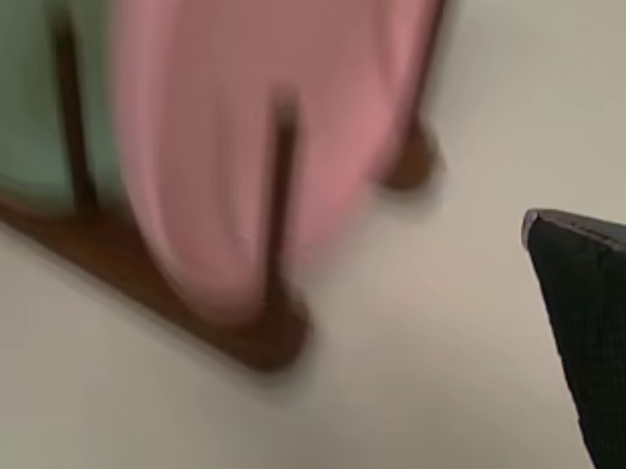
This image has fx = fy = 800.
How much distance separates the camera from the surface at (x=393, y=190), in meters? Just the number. 0.313
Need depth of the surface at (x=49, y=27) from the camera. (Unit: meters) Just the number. 0.208
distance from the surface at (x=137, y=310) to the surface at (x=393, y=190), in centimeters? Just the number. 10.9
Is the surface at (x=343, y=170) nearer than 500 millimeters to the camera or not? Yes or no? yes
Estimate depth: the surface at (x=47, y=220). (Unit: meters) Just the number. 0.271
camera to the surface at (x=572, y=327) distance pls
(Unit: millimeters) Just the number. 98
